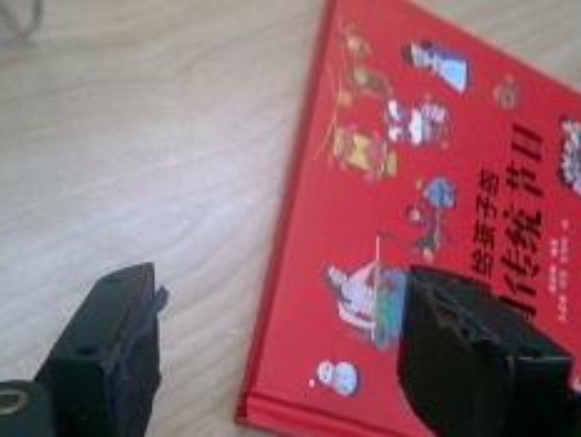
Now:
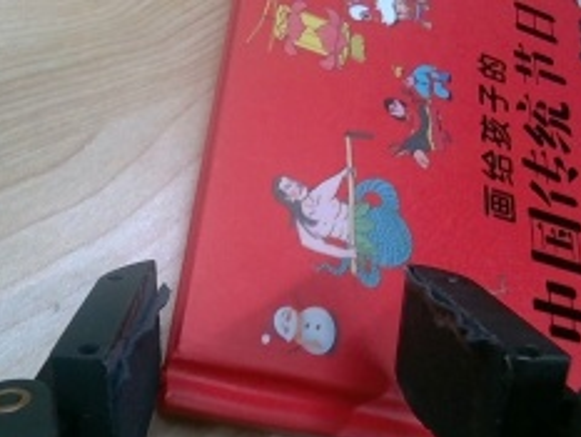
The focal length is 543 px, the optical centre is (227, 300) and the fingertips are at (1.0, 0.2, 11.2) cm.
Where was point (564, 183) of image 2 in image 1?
[529, 277]
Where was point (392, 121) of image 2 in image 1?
[411, 224]
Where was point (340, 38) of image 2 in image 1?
[380, 156]
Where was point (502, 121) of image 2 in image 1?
[490, 225]
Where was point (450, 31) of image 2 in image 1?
[461, 150]
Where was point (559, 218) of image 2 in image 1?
[521, 304]
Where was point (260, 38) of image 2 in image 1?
[323, 156]
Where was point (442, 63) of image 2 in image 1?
[452, 177]
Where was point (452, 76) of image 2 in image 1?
[458, 188]
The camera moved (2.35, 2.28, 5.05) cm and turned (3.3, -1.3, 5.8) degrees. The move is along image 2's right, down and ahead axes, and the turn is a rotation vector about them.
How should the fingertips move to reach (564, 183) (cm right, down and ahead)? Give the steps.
Same point in image 1: (529, 277)
Lens distortion: small
Without the rotation = (529, 277) rotated by (-3.3, 1.3, -5.8) degrees = (542, 277)
Disparity in y = 277 - 183 = 94 px
Pixels from centre = 277 - 300 = -23 px
Depth = (focal length × move down - pixels from centre × move ahead) / disparity = (543 × 2.28 - (-23) × 5.05) / 94 = (1238.04 - (-116.15)) / 94 = 1354.19 / 94 = 14.4 cm
Right of the camera = (x - centre x) × depth / focal length = (564 - 227) × 14.4 / 543 = 8.9 cm
Down from the camera = (y - centre y) × depth / focal length = (183 - 300) × 14.4 / 543 = -3.1 cm
Offset = (right, down, depth) - fingertips = (8.9, -3.1, 14.4) - (1.0, 0.2, 11.2) = (7.9, -3.3, 3.2) cm
Would the fingertips close on that exact spot? no
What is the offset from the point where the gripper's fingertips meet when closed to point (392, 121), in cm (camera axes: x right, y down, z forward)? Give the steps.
Same point in image 1: (411, 224)
Lens distortion: small
Without the rotation = (411, 224) rotated by (-3.3, 1.3, -5.8) degrees = (416, 236)
Disparity in y = 236 - 121 = 115 px
Pixels from centre = 236 - 300 = -64 px
Depth = (focal length × move down - pixels from centre × move ahead) / disparity = (543 × 2.28 - (-64) × 5.05) / 115 = (1238.04 - (-323.2)) / 115 = 1561.24 / 115 = 13.6 cm
Right of the camera = (x - centre x) × depth / focal length = (392 - 227) × 13.6 / 543 = 4.1 cm
Down from the camera = (y - centre y) × depth / focal length = (121 - 300) × 13.6 / 543 = -4.5 cm
Offset = (right, down, depth) - fingertips = (4.1, -4.5, 13.6) - (1.0, 0.2, 11.2) = (3.1, -4.7, 2.4) cm
Would the fingertips close on that exact spot? no
